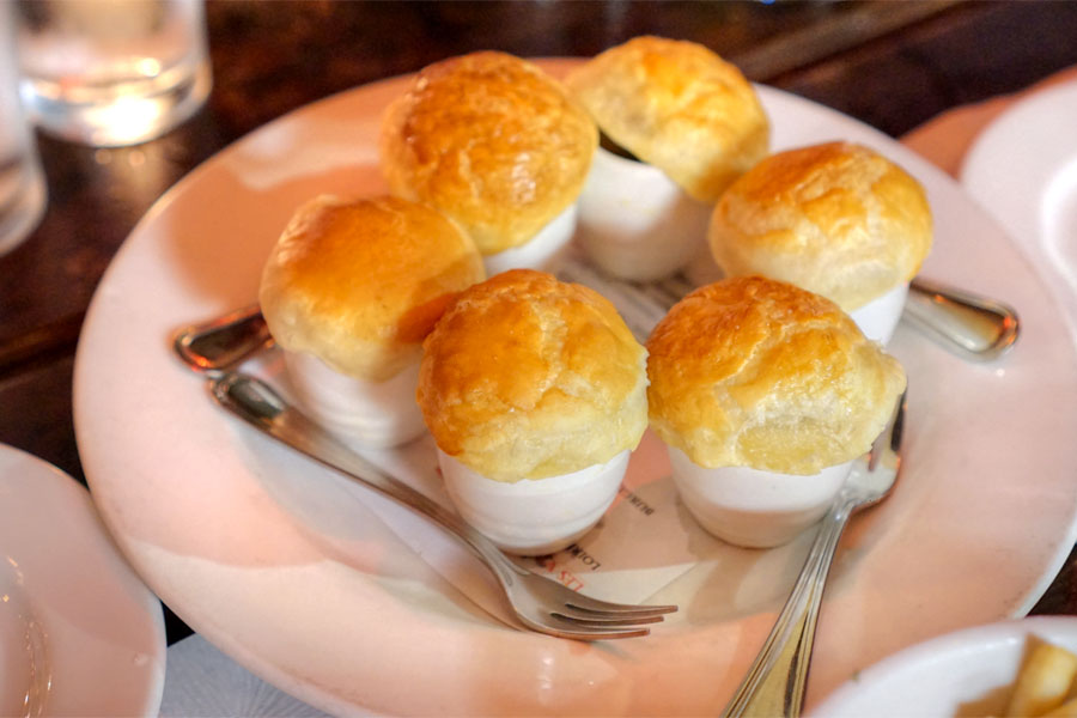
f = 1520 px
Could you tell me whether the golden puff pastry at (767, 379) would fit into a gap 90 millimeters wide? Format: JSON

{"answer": true}

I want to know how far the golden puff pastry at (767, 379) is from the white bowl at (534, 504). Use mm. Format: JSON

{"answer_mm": 69}

